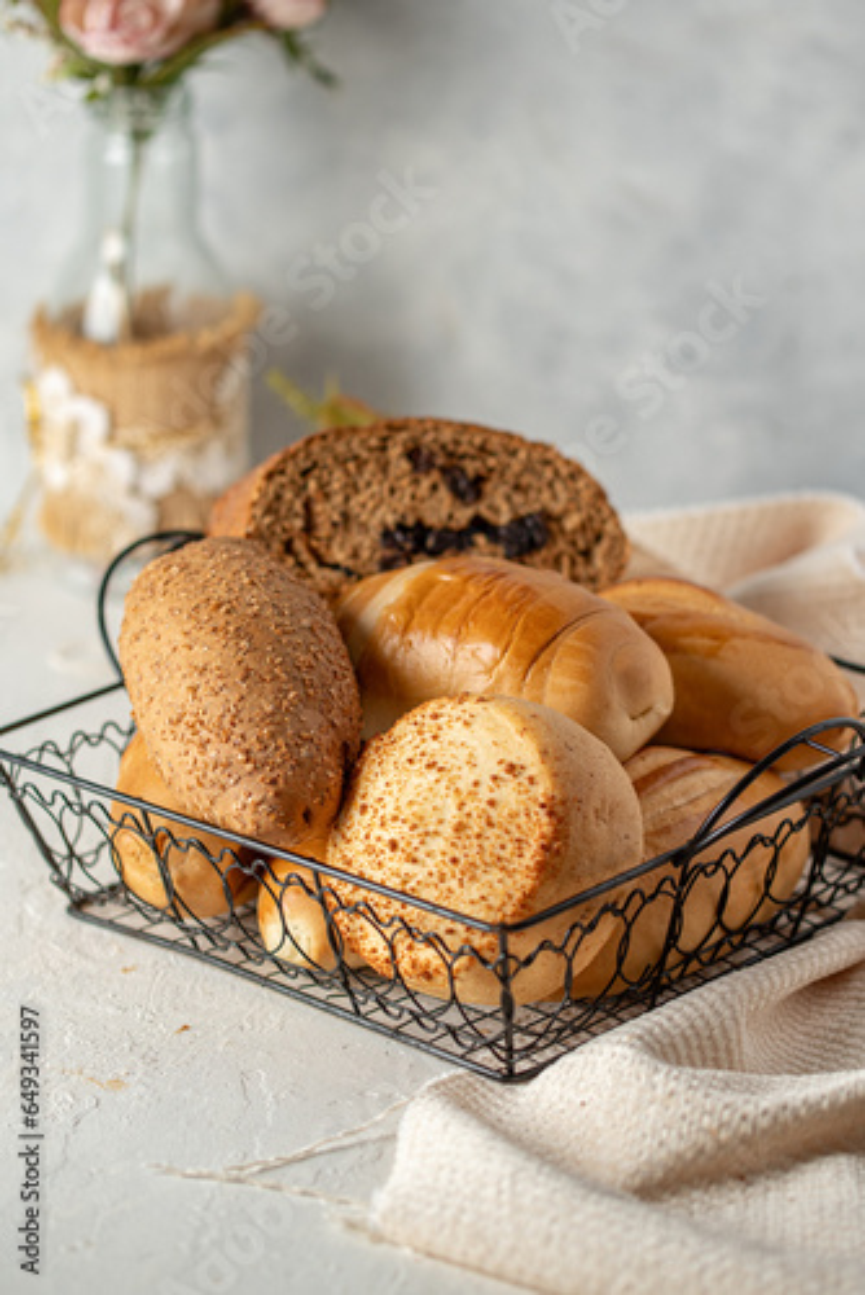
Q: how far away is the green stem near (133, 221) from the camera in this shot
A: about 0.922 m
Q: Let me know the depth of the spot at (270, 687).
A: about 0.614 m
Q: Check if the crusty white bread roll near (503, 646) is closer to camera than the glass vase near (135, 343). Return a boolean.
A: true
Q: Which is further off, the spot at (757, 1) or the spot at (853, 962)?
A: the spot at (757, 1)
Q: Need depth of the spot at (211, 628) from the camera.
A: about 0.625 m
Q: Say how far the crusty white bread roll near (503, 646) is from the green stem near (133, 221).
A: about 0.363 m
